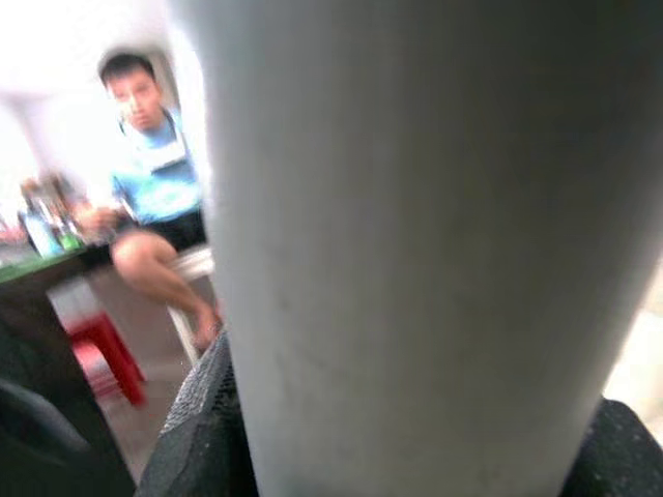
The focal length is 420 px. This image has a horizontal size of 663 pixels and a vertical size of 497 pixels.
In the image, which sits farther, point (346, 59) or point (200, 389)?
point (200, 389)

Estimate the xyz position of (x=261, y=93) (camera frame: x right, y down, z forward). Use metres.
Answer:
(-0.008, -0.016, 0.044)

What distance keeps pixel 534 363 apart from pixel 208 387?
4.9cm

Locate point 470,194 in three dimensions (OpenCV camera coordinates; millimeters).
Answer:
(14, -5, 43)

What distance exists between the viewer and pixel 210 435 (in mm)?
63

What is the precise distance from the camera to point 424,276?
0.151ft

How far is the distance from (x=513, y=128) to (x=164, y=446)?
0.06 metres

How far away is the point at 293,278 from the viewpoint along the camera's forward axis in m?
0.05

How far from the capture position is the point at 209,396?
2.65 inches

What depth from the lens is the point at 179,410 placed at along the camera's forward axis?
6.6cm

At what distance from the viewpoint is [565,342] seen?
5.1 centimetres

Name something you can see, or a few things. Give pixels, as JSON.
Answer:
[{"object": "seated person", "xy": [156, 197]}]

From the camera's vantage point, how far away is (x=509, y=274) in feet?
0.15

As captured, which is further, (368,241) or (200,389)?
(200,389)

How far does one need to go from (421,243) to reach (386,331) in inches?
0.46

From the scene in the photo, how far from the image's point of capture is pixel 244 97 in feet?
0.15
